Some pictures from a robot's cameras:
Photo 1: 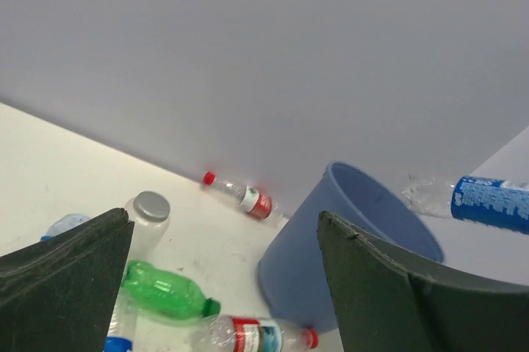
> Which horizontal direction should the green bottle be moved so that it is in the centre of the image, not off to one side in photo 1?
Right
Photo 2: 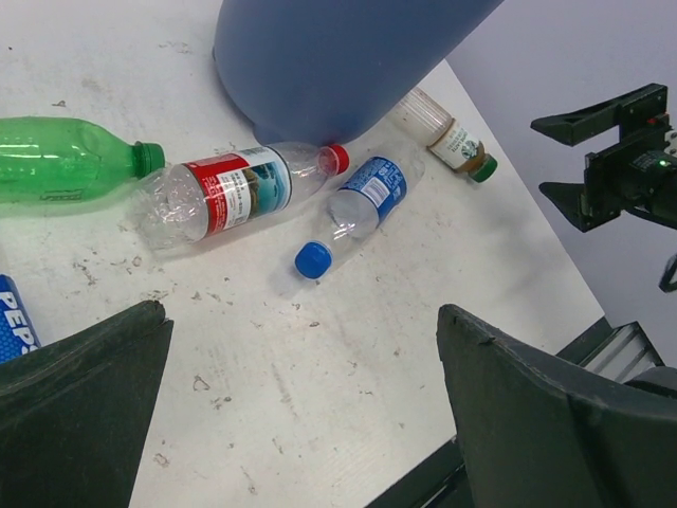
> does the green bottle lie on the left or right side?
Left
